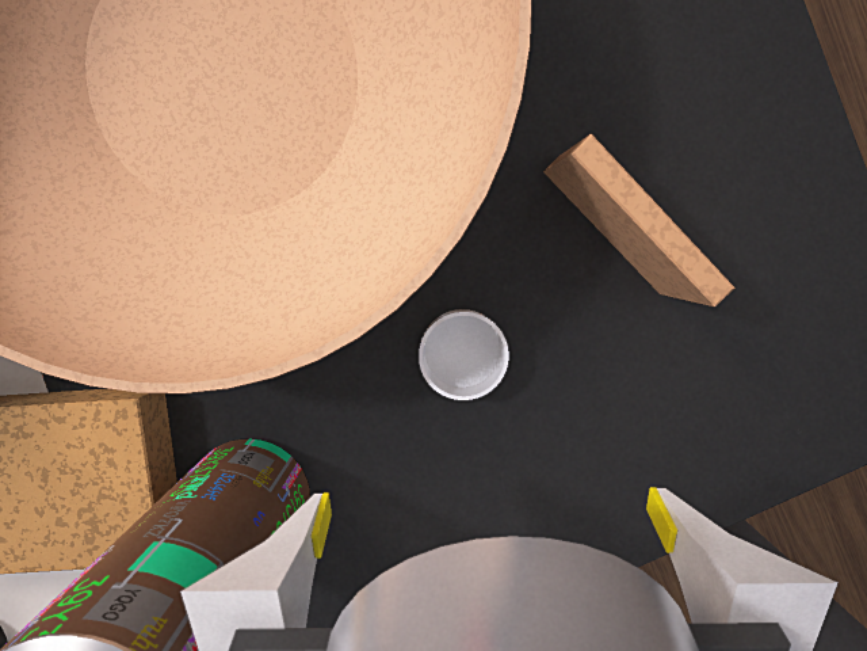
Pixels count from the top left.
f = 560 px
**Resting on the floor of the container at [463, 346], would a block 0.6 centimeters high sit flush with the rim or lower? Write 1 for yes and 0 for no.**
1

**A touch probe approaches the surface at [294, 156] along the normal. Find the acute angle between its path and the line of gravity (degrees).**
0 deg

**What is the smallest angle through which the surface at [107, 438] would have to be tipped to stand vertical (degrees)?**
90 deg

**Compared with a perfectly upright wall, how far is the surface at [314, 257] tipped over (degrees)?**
54 deg

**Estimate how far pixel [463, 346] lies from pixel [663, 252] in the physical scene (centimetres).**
8.9 centimeters

